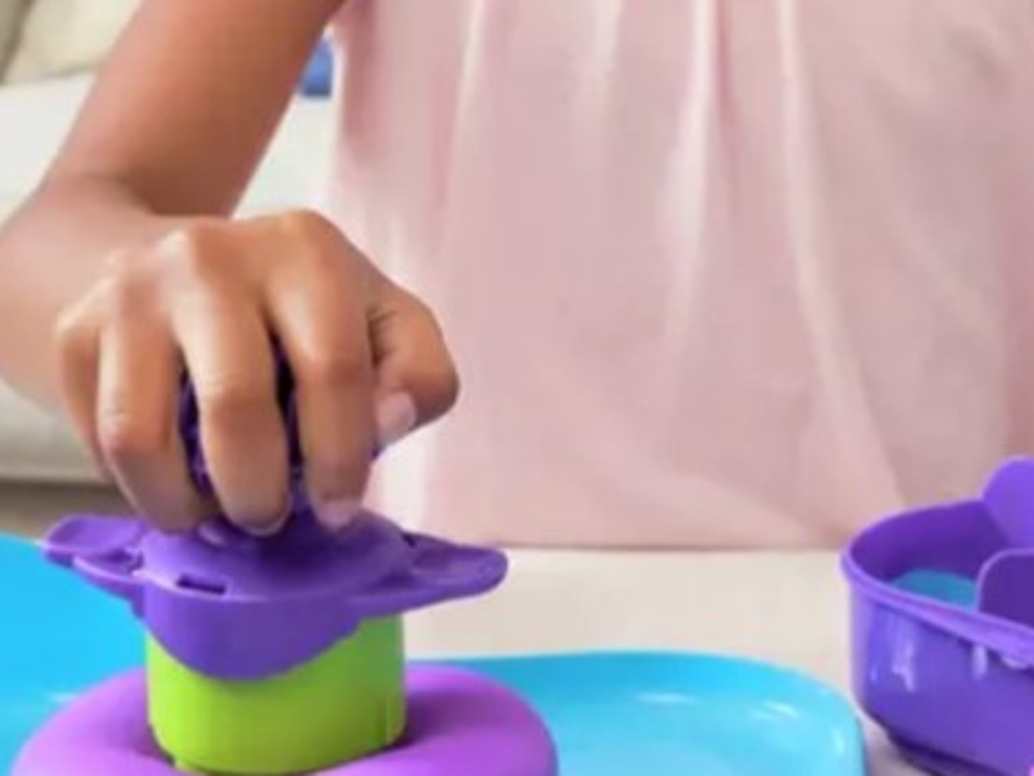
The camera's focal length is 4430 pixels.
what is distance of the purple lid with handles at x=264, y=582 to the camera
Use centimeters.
about 85 cm
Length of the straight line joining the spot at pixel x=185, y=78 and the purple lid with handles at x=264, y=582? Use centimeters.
about 40 cm
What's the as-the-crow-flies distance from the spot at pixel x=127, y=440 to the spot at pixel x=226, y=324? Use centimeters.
about 3 cm
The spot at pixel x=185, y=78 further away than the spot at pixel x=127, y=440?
yes
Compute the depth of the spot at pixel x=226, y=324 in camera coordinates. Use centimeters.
about 81 cm
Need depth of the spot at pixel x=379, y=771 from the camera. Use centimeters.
about 85 cm
